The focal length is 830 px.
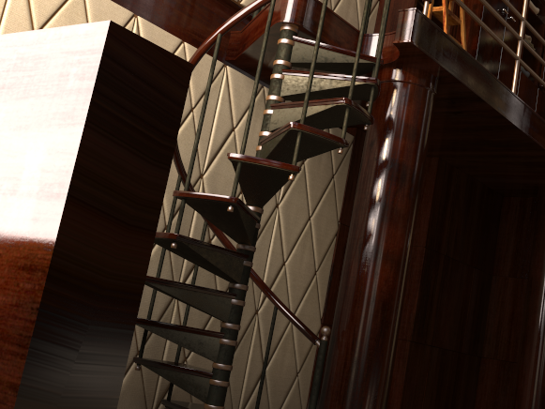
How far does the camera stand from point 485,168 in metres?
5.50

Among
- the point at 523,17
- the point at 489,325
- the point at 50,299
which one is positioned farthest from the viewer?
the point at 489,325

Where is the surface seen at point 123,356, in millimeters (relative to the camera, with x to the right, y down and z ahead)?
(-388, 399, 2239)

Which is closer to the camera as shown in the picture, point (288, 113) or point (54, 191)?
point (54, 191)

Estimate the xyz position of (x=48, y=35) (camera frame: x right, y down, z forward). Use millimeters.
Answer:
(-609, -463, 2316)

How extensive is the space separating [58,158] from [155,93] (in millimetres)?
317

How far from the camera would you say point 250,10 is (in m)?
3.33

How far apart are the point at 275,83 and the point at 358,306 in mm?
1064

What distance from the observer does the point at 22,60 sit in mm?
2364

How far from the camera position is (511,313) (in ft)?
19.6

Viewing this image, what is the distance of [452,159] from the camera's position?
545cm

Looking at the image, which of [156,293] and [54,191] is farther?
[156,293]

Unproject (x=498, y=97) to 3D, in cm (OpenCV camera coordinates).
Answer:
(119, -57, 430)

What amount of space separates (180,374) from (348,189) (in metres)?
1.91

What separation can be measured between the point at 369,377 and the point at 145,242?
1739 millimetres

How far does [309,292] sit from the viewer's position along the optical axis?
483cm

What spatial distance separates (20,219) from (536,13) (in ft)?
16.9

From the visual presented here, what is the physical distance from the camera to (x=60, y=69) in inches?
88.1

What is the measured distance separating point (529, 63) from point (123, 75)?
484 cm

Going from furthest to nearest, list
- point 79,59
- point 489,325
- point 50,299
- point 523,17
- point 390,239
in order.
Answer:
point 489,325
point 523,17
point 390,239
point 79,59
point 50,299

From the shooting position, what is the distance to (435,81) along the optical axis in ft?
13.0

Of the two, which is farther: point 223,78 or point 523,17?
point 523,17

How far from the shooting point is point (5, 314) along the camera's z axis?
83.2 inches
